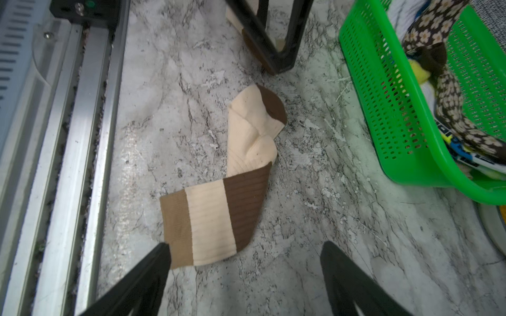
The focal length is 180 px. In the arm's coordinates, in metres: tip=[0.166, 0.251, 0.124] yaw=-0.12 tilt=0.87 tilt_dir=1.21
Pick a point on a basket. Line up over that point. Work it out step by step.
Basket: pixel (417, 161)
Going straight down, the gripper lands at: (220, 240)
Offset right in the image ≈ 0.241 m
Offset up in the image ≈ 0.087 m
Image right, in the arm's axes = (cos(yaw), sin(yaw)) = (cos(-0.12), sin(-0.12)) = (0.993, -0.120)
Image up, in the arm's axes = (-sin(yaw), cos(yaw)) = (0.120, 0.993)
Move = offset right · image right + offset up · image up = 0.241 · (0.993, -0.120) + 0.087 · (0.120, 0.993) = (0.250, 0.057) m
New position = tip + move = (0.166, 0.251) + (0.250, 0.057) = (0.416, 0.308) m
Distance to move = √(0.250² + 0.057²) = 0.256 m
Lined up to begin with (within 0.02 m)? 0.256 ≥ 0.02, so no
